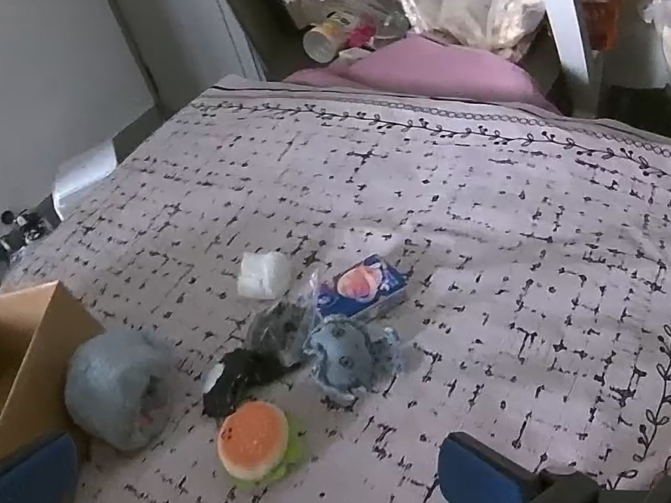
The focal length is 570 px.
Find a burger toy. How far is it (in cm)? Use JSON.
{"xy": [255, 432], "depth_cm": 36.6}
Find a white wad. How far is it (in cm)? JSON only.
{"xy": [264, 274], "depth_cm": 48.5}
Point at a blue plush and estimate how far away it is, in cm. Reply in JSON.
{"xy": [345, 355], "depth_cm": 38.5}
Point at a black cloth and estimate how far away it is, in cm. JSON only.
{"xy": [245, 371], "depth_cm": 40.4}
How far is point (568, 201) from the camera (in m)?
0.448
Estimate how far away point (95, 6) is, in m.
1.544
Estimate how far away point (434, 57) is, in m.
0.672
